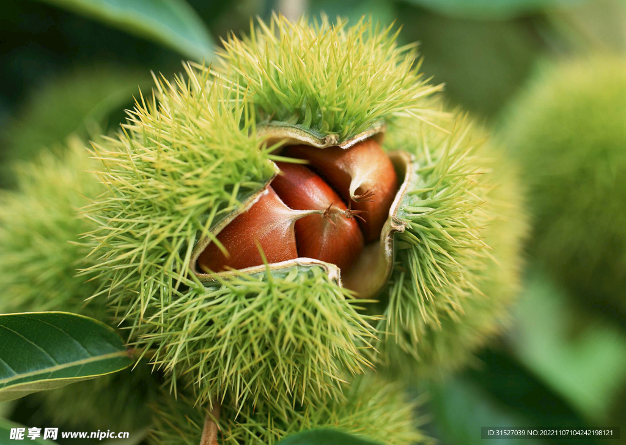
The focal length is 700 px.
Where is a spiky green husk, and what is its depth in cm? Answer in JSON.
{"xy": [162, 235], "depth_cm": 12.6}
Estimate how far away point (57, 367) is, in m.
0.145
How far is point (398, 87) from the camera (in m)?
0.145
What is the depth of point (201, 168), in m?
0.128
